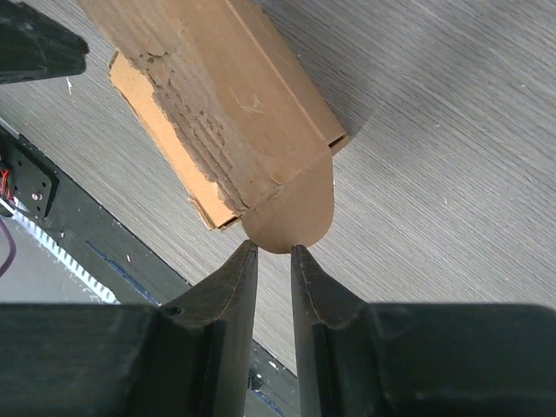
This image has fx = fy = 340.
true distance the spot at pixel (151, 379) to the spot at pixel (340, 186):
23.5 cm
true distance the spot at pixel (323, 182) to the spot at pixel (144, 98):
10.3 cm
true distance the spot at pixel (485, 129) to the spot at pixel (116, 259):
38.7 cm
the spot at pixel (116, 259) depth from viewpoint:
39.8 cm
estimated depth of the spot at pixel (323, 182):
15.9 cm
